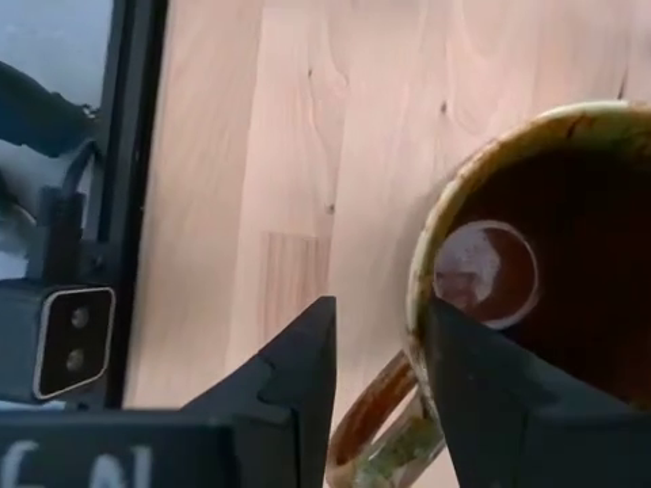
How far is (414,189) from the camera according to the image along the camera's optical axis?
21.9cm

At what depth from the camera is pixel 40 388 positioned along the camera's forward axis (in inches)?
6.80

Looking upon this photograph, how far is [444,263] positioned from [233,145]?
119 mm

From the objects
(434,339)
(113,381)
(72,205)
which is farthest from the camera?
(113,381)

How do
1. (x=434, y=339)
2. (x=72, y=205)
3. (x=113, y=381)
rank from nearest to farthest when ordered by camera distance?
(x=434, y=339)
(x=72, y=205)
(x=113, y=381)

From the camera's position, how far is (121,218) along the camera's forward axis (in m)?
0.224

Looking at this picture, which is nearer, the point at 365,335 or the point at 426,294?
the point at 426,294

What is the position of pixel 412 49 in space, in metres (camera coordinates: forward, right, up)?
(0.221, 0.044, 0.098)

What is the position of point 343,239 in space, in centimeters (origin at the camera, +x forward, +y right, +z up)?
(22.1, 0.9, 0.2)

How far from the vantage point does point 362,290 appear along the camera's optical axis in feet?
0.721

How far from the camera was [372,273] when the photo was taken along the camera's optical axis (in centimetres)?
22.0

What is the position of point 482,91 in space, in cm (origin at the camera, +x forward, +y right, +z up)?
(21.8, 7.9, 7.7)

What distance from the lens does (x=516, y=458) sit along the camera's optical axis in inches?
2.49

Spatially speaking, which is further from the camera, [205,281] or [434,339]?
[205,281]

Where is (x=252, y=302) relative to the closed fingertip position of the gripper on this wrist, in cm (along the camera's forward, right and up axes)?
(11.5, -5.1, -1.1)

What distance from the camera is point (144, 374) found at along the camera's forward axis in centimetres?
22.7

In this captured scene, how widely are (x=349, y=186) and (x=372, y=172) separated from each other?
13 mm

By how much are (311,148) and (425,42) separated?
78 mm

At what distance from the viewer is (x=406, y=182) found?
0.220m

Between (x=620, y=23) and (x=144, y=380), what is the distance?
30.0 centimetres

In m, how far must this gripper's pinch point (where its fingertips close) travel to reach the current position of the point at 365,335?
0.114

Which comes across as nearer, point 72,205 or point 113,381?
point 72,205

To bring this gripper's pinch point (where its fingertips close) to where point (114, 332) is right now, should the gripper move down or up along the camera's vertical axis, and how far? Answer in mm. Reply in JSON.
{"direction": "down", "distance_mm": 25}

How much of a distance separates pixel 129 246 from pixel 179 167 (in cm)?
4.7

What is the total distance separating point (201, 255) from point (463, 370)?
0.557 feet

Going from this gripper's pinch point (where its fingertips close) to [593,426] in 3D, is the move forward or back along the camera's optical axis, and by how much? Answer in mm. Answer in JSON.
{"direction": "back", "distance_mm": 61}

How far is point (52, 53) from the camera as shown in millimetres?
232
